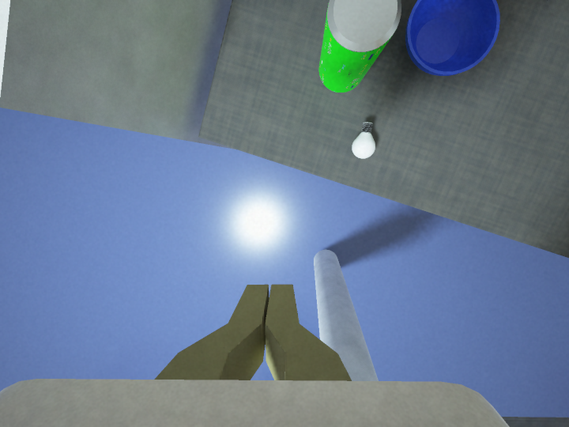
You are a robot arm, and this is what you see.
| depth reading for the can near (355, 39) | 8 inches |
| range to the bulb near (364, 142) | 13 inches |
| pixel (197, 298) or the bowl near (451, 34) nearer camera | the bowl near (451, 34) |
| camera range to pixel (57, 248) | 44 inches |
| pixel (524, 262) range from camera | 39 inches |
